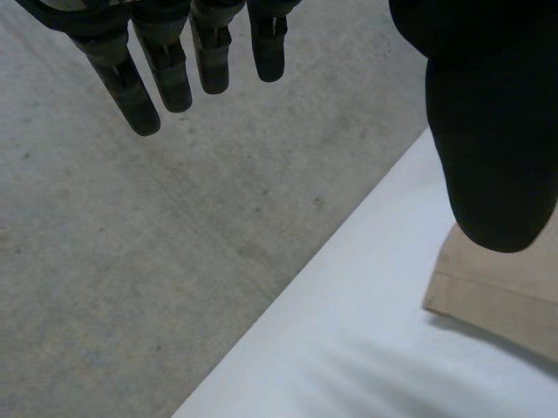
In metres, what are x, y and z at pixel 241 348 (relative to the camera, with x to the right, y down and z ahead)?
(-0.068, 0.242, 0.602)

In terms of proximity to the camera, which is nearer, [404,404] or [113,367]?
[404,404]

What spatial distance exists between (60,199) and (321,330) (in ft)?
1.57

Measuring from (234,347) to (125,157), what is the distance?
1.320 ft

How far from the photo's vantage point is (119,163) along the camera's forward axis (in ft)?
2.02

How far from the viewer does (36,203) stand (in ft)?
1.85

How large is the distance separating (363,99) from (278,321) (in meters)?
0.55

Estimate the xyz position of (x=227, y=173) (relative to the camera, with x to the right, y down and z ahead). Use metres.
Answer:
(-0.103, -0.076, 0.681)

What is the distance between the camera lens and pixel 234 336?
0.64m

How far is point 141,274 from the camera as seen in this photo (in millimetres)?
604

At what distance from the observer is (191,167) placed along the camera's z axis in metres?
0.66

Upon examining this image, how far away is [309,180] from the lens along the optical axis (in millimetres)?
741

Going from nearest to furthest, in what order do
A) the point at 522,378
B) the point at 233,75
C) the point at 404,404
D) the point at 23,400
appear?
the point at 522,378
the point at 404,404
the point at 23,400
the point at 233,75

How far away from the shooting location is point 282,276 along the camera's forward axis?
692 millimetres

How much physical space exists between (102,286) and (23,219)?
16.5 cm

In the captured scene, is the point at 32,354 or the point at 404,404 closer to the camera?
the point at 404,404

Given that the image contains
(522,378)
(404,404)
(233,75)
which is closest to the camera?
(522,378)

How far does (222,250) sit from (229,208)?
0.08 m

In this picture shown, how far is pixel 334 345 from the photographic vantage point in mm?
394

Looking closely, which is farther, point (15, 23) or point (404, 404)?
point (15, 23)

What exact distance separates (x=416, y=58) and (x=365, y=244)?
1.994ft

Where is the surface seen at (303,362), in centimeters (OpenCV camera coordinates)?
(2.9, 18.3, 41.4)

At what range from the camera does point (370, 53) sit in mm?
843
